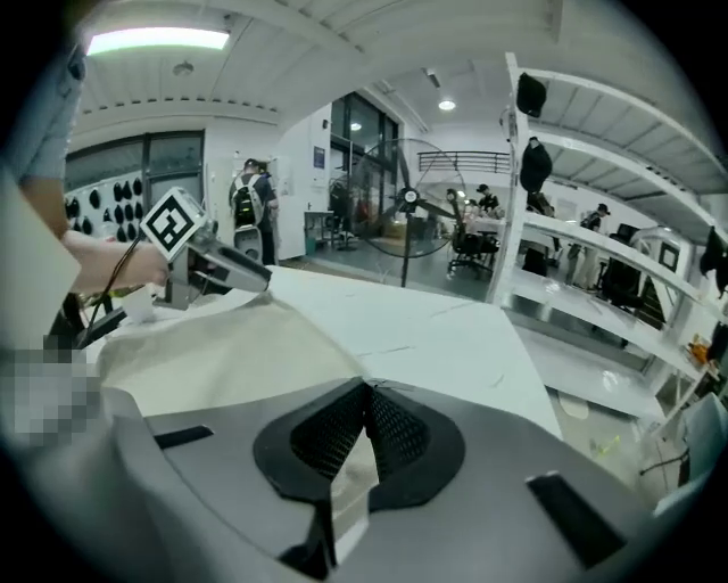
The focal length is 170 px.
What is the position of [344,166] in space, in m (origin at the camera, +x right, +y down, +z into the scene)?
(-0.541, -3.234, 3.712)

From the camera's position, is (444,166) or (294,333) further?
(444,166)

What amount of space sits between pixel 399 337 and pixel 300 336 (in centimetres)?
13.9

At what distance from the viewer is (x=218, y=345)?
0.191 m

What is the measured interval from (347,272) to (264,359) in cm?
215.4

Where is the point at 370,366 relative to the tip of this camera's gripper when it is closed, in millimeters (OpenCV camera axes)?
(12, 27, 81)

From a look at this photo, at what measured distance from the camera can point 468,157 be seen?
444.9cm

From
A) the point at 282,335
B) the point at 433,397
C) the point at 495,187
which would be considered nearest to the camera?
the point at 433,397

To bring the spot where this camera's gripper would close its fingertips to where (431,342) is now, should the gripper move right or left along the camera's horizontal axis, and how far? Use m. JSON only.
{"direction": "right", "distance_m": 0.099}

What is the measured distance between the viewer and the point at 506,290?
2.470 ft

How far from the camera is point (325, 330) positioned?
9.61 inches

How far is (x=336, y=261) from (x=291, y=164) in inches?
79.41

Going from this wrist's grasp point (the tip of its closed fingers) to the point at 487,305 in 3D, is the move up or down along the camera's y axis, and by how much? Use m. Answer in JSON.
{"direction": "up", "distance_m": 0.031}

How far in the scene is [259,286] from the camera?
0.239 meters

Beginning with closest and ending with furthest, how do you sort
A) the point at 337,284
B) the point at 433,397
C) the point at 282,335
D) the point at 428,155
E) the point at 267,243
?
the point at 433,397 → the point at 282,335 → the point at 337,284 → the point at 428,155 → the point at 267,243

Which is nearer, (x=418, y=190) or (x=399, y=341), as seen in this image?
(x=399, y=341)

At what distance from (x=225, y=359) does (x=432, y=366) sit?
0.832 ft

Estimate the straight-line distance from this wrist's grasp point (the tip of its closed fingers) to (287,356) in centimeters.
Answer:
12.4

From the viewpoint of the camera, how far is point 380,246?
113.0cm

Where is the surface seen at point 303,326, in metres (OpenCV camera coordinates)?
(-0.095, 0.047, 0.251)

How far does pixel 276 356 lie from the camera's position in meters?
0.190

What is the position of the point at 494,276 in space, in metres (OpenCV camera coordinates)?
(1.064, -0.162, 1.227)

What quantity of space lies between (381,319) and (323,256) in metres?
2.789

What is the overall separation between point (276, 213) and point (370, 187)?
6.265ft

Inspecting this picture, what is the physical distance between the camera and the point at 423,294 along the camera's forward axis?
0.379 meters

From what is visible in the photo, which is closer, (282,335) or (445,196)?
(282,335)

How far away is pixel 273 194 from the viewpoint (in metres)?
1.633
